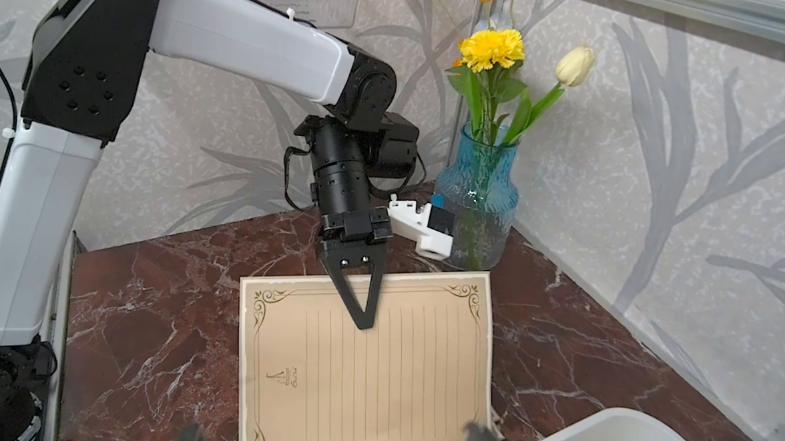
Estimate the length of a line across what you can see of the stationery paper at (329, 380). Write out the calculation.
True size ≈ 25.0 cm
Opposite edges: (240, 383), (488, 377)
Apparent size = sqrt((488 - 240)^2 + (383 - 377)^2) = 248 px
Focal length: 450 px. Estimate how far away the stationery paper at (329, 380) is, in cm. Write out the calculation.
Depth = focal length * true size / apparent size = 450 * 25.0 / 248 = 45.4 cm
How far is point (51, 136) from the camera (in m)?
0.32
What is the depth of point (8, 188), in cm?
33.3
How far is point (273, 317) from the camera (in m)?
0.44
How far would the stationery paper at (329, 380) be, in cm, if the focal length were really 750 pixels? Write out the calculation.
Depth = focal length * true size / apparent size = 750 * 25.0 / 248 = 75.6 cm
